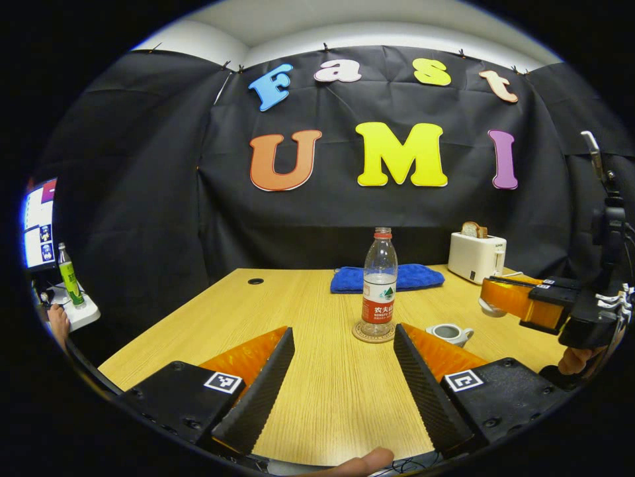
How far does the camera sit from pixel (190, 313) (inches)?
roughly 16.6 in
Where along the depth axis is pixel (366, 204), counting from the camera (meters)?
roughly 0.746 m
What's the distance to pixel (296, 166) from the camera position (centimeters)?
roughly 77.6 cm
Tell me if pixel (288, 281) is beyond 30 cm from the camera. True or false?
true
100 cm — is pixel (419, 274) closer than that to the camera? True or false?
true
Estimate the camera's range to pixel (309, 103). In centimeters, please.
roughly 75.4 cm
